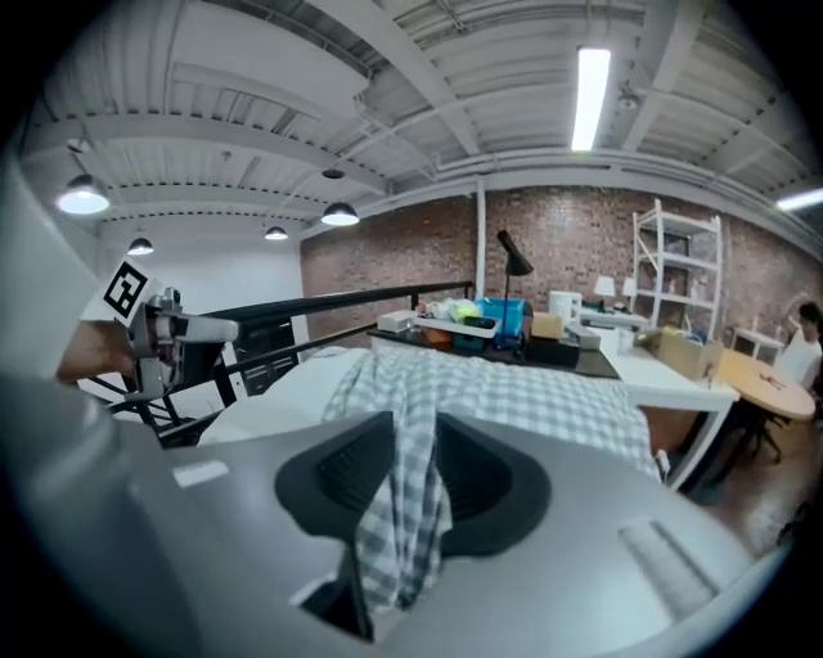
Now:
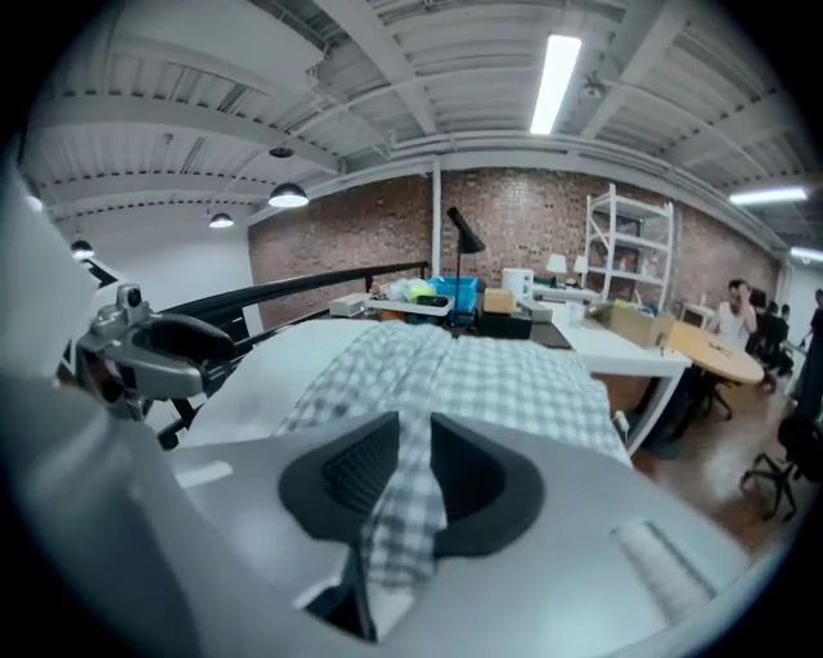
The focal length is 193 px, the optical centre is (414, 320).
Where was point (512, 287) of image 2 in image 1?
[559, 311]
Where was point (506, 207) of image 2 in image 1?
[551, 227]
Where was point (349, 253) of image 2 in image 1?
[395, 271]
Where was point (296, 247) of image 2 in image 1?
[345, 262]
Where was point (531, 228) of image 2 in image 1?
[578, 248]
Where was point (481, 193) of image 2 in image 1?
[526, 212]
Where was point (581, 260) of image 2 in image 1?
[630, 282]
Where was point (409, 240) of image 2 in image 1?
[454, 260]
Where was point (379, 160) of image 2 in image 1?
[425, 181]
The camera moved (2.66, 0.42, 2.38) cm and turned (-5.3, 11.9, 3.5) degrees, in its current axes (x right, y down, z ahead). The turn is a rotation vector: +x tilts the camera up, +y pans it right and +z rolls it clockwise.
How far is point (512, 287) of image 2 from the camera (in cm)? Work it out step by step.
Match in image 1: (559, 311)
Lens distortion: too large to triangulate
Depth ≈ 115.9 cm
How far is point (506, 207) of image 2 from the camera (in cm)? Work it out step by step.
Match in image 1: (551, 227)
Lens distortion: too large to triangulate
Depth ≈ 231.7 cm
